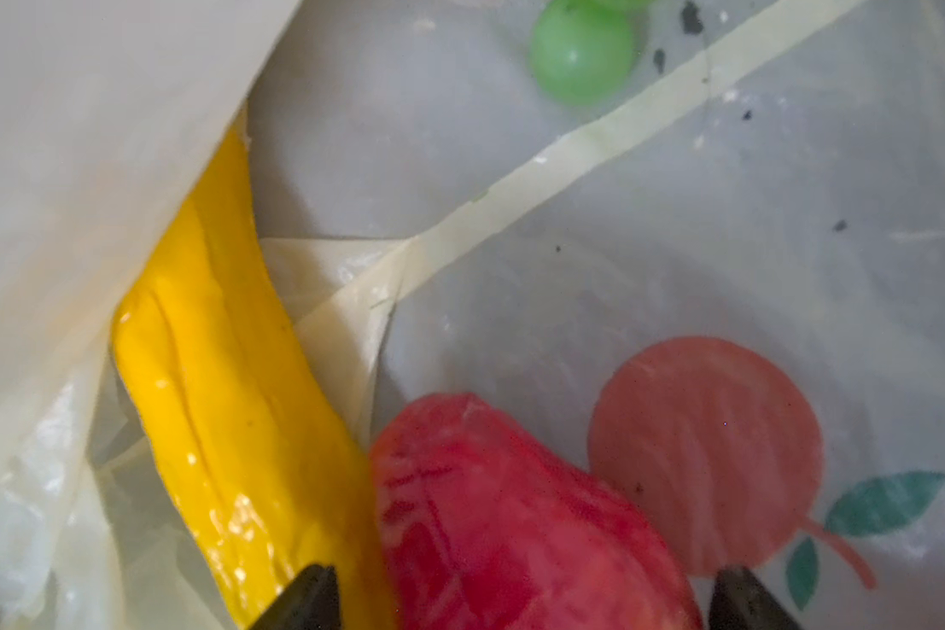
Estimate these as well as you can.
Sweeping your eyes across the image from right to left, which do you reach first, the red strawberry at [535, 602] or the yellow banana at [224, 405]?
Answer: The red strawberry
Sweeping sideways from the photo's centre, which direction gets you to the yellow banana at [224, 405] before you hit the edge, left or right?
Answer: Left
